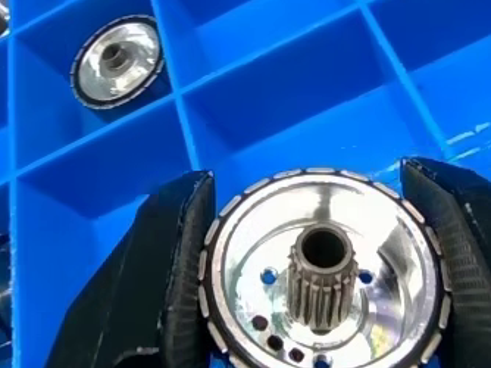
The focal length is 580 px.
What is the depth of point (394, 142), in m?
0.15
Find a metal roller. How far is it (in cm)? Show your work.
Pixel: (322, 301)
Endpoints: (214, 343), (439, 259)
Apparent size = sqrt((439 - 214)^2 + (343 - 259)^2) = 240 px
Actual size: about 3.6 cm
Depth = focal length * actual size / apparent size = 580 * 3.6 / 240 = 8.7 cm
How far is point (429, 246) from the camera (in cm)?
8.9
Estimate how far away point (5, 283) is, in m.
0.14
